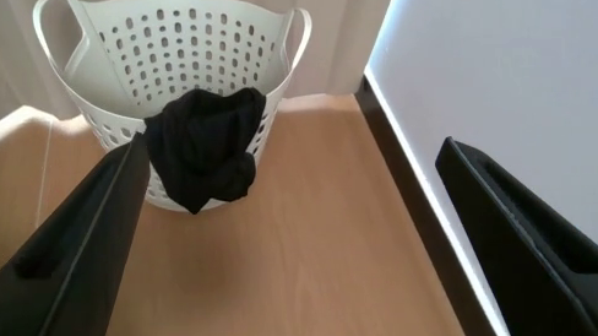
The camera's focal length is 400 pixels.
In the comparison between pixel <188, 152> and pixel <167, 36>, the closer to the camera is pixel <188, 152>.
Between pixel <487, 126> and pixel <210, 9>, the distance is 578 millimeters.
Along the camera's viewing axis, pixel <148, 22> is 812 millimeters out.
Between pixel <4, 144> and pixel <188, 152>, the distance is 621 millimeters.
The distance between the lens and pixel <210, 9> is 819 millimeters.
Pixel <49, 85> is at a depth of 835 millimeters.
